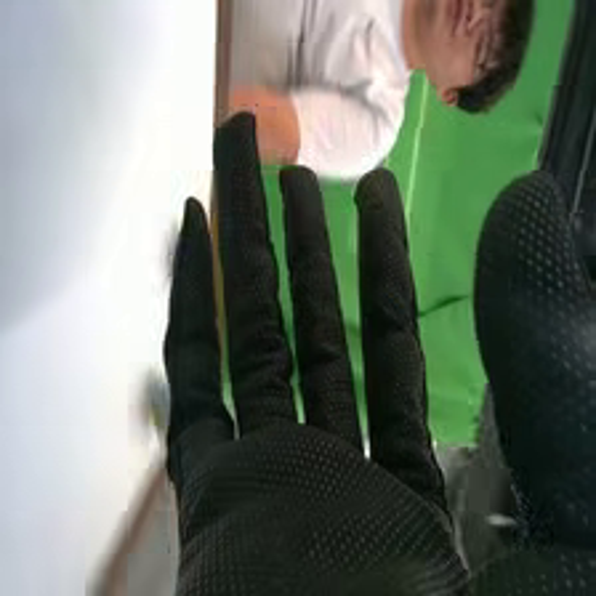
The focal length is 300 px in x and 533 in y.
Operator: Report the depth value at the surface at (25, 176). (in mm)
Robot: approx. 154 millimetres
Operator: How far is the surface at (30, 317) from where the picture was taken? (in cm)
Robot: approx. 17.1 centimetres
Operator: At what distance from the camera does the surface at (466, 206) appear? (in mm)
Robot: approx. 1260 millimetres
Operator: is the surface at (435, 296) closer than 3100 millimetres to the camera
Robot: yep
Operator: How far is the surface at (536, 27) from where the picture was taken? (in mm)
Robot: approx. 1181 millimetres
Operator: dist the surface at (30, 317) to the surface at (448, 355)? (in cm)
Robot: approx. 143.1 centimetres
